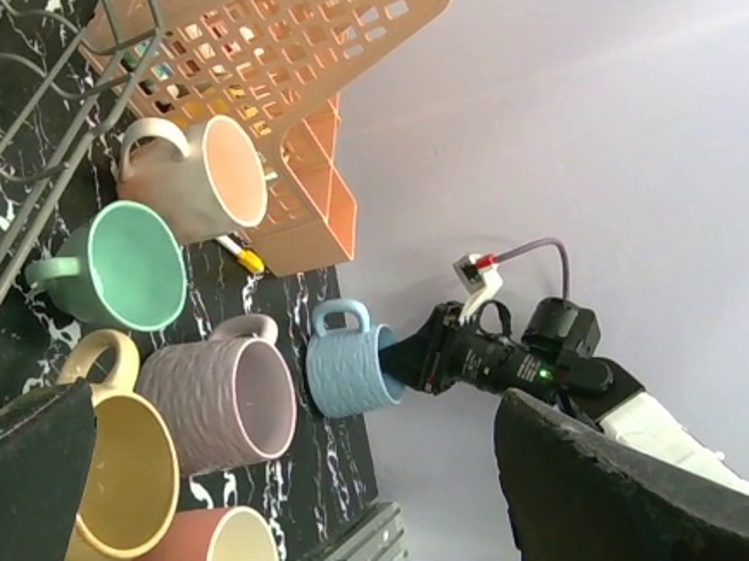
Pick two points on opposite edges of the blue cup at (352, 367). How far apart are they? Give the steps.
Physical size ≈ 12.9 cm
Endpoints: (340, 299), (360, 412)
Apparent size = √((360 − 340)² + (412 − 299)²) = 115 px
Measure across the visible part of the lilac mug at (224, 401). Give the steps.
Physical size ≈ 9.5 cm
Endpoints: (199, 342), (252, 464)
Apparent size = √((252 − 199)² + (464 − 342)²) = 133 px
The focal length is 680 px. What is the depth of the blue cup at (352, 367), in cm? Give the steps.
Distance = focal length × physical size ÷ apparent size = 680 × 12.9 ÷ 115 = 76.3 cm
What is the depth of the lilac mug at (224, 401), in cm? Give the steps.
Distance = focal length × physical size ÷ apparent size = 680 × 9.5 ÷ 133 = 48.6 cm
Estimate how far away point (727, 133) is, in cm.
72.6
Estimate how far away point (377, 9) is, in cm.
46.8
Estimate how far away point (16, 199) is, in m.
0.433
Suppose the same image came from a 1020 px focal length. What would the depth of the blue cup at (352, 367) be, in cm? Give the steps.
Distance = focal length × physical size ÷ apparent size = 1020 × 12.9 ÷ 115 = 114.4 cm
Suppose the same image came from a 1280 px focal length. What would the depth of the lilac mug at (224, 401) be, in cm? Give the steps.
Distance = focal length × physical size ÷ apparent size = 1280 × 9.5 ÷ 133 = 91.4 cm
